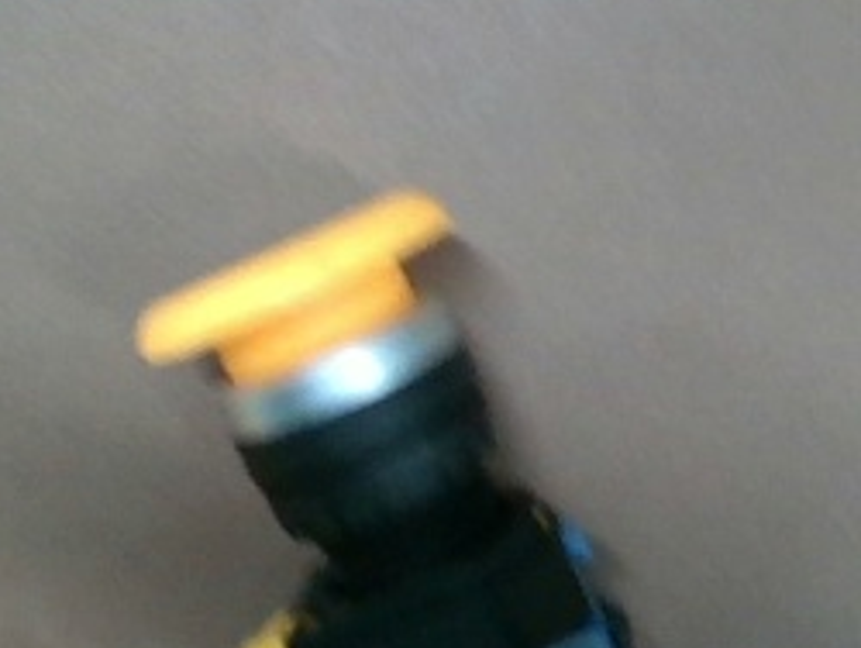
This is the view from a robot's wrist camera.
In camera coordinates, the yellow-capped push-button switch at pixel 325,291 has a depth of 14 cm.
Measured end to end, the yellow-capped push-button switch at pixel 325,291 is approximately 4 cm.
